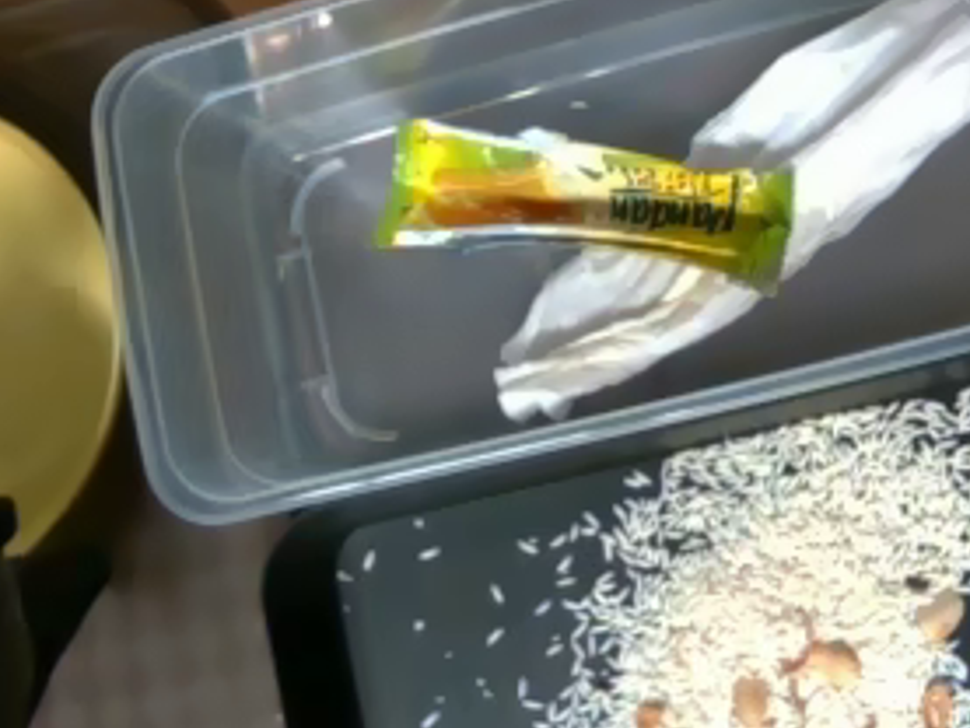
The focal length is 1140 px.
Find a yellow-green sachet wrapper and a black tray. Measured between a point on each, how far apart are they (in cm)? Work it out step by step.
Yellow-green sachet wrapper: pixel (492, 190), depth ≈ 37.1 cm
Black tray: pixel (376, 670), depth ≈ 37.8 cm
Offset across the image ≈ 16.4 cm
Depth offset = 37.8 - 37.1 = 0.7 cm
Total distance = √(offset across the image² + depth offset²) = √(16.4² + 0.7²) = 16.4 cm
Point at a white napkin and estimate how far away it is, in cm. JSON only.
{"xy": [866, 99], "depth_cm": 36.3}
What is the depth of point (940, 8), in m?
0.36
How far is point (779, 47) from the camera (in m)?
0.39
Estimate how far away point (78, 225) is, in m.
0.40
